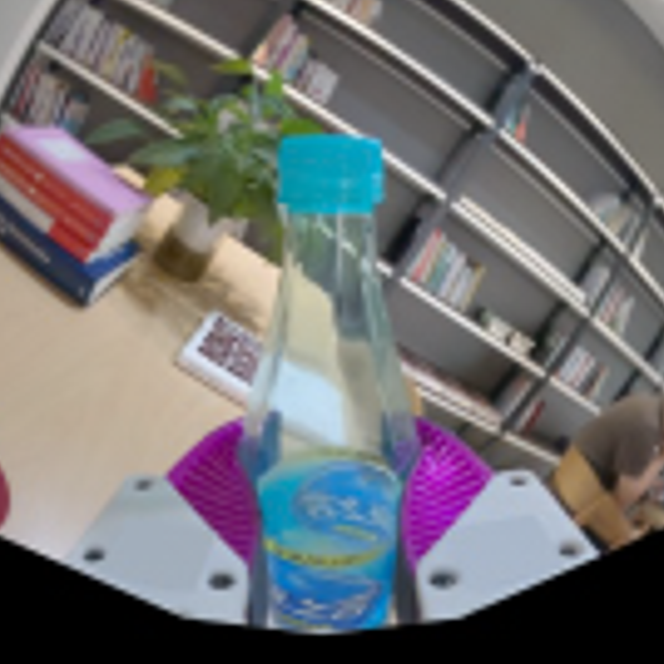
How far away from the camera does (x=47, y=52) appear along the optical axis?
1.429m

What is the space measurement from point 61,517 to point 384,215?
205.8cm

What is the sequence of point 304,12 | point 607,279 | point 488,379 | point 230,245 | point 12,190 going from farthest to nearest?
point 488,379 > point 607,279 > point 304,12 > point 230,245 > point 12,190

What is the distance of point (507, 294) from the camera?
2316 millimetres

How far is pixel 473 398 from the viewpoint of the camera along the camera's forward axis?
2374 millimetres

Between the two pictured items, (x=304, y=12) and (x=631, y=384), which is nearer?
(x=304, y=12)

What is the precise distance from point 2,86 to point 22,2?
1.487 feet

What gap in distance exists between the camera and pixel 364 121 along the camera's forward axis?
1924 millimetres

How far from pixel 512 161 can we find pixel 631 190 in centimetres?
93.2

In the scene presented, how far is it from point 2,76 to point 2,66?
6.0 centimetres

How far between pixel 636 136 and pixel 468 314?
161.7cm

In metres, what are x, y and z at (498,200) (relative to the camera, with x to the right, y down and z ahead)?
(0.884, -0.660, 2.093)

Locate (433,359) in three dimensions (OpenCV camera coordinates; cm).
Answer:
(58.3, 17.1, 246.9)

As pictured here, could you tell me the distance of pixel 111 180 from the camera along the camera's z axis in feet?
1.624

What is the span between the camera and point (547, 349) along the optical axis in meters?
2.323

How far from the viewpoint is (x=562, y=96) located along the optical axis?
67.22 inches

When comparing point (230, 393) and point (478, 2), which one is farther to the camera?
point (478, 2)

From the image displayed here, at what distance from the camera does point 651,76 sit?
186.8 centimetres

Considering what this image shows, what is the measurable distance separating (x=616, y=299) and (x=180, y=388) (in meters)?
2.558

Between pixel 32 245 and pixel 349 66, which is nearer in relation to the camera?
pixel 32 245

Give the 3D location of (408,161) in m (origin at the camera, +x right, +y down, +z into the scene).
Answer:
(0.389, -0.836, 2.010)

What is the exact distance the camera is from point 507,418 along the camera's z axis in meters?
2.319

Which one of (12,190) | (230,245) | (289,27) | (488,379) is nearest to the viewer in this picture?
(12,190)
